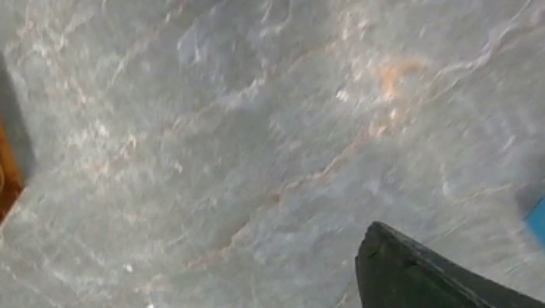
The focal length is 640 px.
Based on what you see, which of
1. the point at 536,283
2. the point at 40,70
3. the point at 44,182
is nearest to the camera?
the point at 40,70

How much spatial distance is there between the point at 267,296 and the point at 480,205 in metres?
0.10

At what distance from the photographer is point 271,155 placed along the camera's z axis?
264 millimetres

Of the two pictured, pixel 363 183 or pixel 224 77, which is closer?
pixel 224 77

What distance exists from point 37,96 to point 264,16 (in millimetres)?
96

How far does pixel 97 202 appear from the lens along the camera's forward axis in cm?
27.0

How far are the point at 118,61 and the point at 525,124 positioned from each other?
0.524 ft

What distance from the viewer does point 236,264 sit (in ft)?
0.94

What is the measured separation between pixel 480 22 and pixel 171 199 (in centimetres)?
13.8

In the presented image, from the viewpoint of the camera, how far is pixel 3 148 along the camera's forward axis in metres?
0.26

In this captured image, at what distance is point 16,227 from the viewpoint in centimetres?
27.5

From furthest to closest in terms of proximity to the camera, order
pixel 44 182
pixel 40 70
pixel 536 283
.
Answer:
pixel 536 283
pixel 44 182
pixel 40 70

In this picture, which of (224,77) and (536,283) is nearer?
(224,77)

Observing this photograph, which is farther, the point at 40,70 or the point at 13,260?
the point at 13,260

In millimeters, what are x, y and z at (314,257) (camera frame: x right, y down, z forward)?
(17, 46, 286)

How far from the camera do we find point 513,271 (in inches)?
11.51

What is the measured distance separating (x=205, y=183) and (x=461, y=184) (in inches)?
4.13

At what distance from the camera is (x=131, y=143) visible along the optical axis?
25.9 centimetres

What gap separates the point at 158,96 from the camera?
0.25 metres

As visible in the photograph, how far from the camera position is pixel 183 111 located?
25.4 cm

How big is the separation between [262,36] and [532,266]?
0.509 feet

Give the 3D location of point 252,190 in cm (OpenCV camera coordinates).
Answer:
(-0.9, 1.6, 27.1)

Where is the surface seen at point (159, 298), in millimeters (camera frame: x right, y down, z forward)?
(-54, 68, 294)
